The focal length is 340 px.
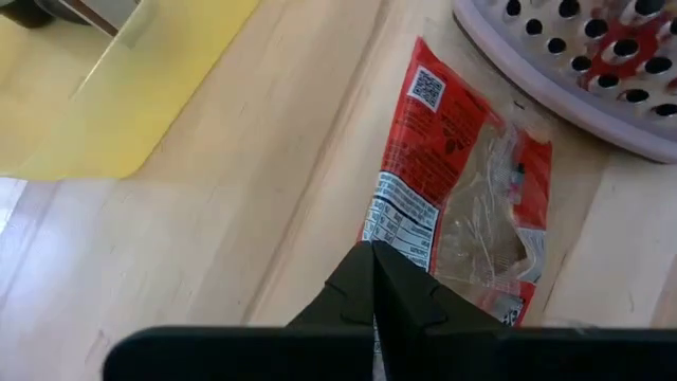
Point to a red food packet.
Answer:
[464, 181]

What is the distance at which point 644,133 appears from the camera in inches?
6.32

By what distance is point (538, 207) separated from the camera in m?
0.175

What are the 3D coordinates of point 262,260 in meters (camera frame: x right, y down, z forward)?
(-0.045, 0.038, 0.194)

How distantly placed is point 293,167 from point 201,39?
0.286ft

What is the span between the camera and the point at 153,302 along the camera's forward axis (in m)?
0.198

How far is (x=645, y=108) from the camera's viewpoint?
6.06 inches

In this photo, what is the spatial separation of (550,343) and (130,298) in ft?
0.735

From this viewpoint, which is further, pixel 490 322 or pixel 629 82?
pixel 629 82

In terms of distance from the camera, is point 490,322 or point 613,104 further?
point 613,104

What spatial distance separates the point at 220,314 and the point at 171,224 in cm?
6.0

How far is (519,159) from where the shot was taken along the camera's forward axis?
0.175m

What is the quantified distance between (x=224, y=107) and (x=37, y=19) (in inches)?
5.33

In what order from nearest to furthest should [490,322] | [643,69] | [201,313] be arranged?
[490,322] → [643,69] → [201,313]

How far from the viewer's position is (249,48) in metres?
0.210

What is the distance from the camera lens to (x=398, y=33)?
202mm

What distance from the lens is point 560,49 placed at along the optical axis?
15.9 centimetres

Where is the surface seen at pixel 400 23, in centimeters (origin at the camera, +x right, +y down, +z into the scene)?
(3.5, -10.1, 20.2)
